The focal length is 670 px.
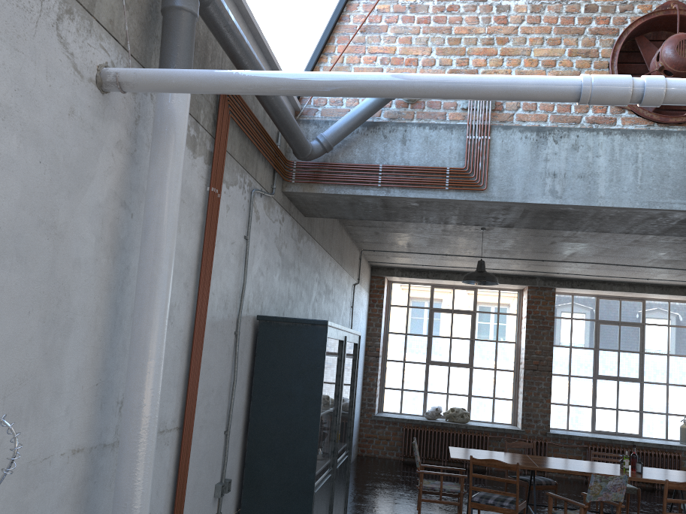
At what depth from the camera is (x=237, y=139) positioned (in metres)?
4.57

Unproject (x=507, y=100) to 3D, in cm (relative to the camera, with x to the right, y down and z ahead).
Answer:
(62, -59, 252)

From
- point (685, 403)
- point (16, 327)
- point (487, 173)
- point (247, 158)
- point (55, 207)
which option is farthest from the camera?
point (685, 403)

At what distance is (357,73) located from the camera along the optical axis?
258 cm

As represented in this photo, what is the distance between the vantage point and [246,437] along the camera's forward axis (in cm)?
523

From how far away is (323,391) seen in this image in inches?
210

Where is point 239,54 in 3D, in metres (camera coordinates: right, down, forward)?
(-0.59, -1.15, 3.80)

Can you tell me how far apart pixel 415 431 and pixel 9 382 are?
1175 cm

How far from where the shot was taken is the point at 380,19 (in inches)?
241

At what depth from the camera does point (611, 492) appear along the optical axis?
7213mm

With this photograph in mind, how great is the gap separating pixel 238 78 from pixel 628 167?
13.1 ft

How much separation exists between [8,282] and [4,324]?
14cm

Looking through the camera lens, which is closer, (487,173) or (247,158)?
(247,158)

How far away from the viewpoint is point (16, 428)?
7.57 feet

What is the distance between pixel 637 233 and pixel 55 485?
5.63 m

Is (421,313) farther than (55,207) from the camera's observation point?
Yes

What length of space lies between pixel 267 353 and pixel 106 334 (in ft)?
7.64

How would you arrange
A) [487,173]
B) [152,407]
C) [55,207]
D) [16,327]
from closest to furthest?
[16,327]
[55,207]
[152,407]
[487,173]

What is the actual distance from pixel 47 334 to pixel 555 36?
5.03 m

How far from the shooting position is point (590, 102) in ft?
8.07

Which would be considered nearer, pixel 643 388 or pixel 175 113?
pixel 175 113

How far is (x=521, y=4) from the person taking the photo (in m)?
5.96

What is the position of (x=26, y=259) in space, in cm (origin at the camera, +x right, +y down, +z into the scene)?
(-110, 1, 231)
